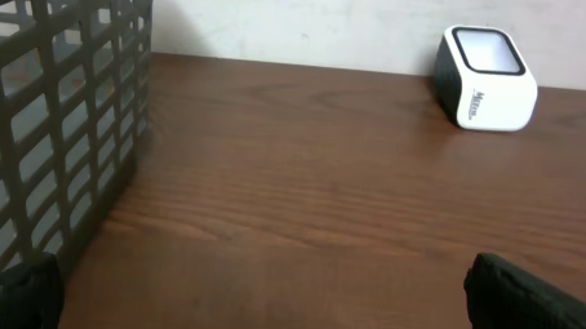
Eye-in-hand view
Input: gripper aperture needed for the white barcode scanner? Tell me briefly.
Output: 11.4 cm wide.
